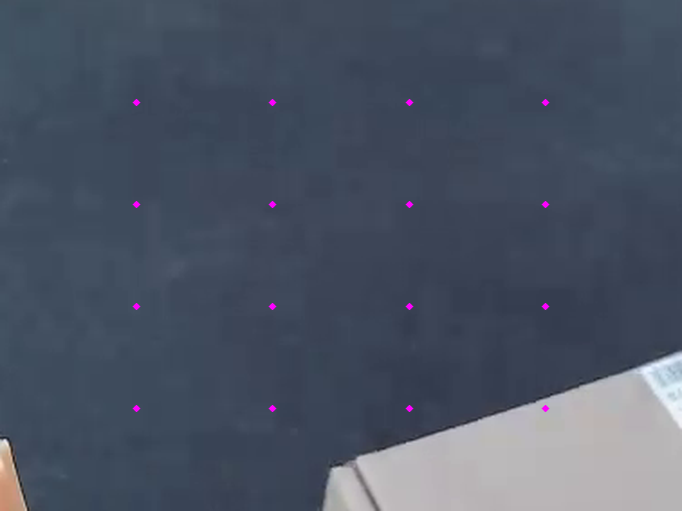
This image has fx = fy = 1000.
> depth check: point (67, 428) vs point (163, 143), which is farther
Point (163, 143).
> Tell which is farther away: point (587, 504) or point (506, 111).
Point (506, 111).
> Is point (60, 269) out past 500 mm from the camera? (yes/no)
No.
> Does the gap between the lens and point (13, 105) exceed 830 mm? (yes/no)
No.
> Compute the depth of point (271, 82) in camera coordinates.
490 mm.
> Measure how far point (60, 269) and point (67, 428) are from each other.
77 mm.
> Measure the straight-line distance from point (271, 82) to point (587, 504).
300 mm.
